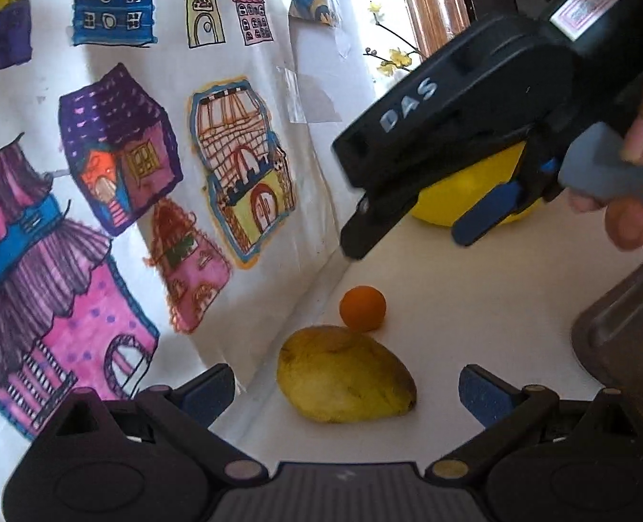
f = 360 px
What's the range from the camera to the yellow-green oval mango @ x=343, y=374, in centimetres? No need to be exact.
16 centimetres
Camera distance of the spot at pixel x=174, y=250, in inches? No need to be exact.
6 inches
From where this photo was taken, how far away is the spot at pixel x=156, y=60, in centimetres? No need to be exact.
14 centimetres
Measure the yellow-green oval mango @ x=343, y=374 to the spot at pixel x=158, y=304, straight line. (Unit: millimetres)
91 millimetres
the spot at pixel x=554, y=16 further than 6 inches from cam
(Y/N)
N
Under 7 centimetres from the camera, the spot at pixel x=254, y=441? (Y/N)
N
